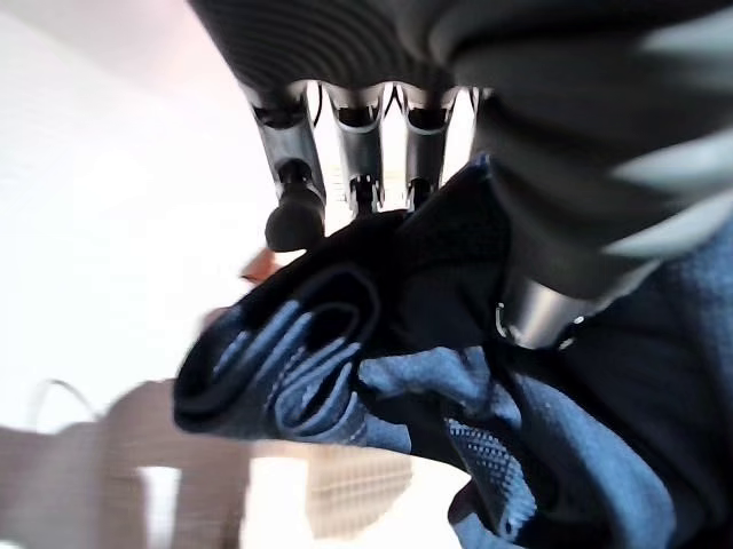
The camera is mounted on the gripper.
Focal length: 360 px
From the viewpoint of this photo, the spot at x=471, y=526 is 137mm away.
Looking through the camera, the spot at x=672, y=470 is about 103mm away.
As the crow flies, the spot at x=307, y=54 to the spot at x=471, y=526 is 162mm.
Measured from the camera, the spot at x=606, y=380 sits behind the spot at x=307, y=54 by 24mm.
